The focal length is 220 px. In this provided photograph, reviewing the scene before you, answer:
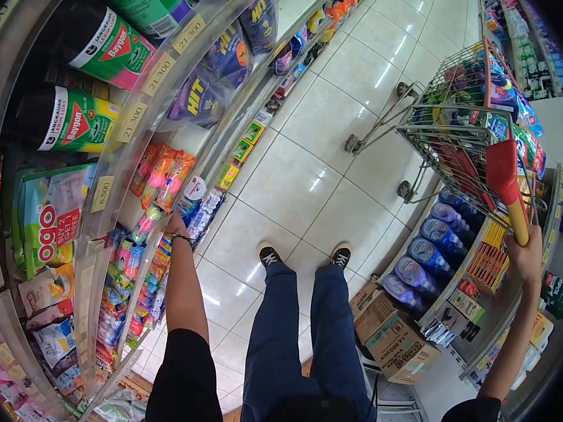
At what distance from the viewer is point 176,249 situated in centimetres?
49.2

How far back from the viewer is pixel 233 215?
115.4cm

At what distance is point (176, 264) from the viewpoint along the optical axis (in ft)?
1.44

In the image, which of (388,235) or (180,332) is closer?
(180,332)

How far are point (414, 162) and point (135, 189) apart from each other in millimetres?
1378

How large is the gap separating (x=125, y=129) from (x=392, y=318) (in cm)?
117.7

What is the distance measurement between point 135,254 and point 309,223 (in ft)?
2.95

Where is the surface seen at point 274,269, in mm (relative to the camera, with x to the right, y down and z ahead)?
(-39, 320, 1164)

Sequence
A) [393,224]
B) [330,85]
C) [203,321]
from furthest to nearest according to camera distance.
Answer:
[393,224] → [330,85] → [203,321]

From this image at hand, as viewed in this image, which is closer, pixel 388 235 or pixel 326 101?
pixel 326 101

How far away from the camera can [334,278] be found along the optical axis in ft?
3.50

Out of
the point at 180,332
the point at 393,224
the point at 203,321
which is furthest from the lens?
the point at 393,224

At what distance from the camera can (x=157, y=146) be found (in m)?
0.43

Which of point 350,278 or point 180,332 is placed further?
point 350,278

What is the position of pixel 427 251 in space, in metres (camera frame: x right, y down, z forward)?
(0.764, 0.210, 0.928)

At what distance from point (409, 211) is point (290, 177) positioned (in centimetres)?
78.4

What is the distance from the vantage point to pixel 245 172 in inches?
43.23

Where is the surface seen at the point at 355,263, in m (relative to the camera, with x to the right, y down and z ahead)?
(0.445, 0.314, 1.215)

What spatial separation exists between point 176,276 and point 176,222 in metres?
0.23

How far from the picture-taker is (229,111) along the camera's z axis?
17.36 inches

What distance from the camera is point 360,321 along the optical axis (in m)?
1.06

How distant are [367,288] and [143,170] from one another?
4.173 ft

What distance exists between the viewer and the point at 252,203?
3.749 feet
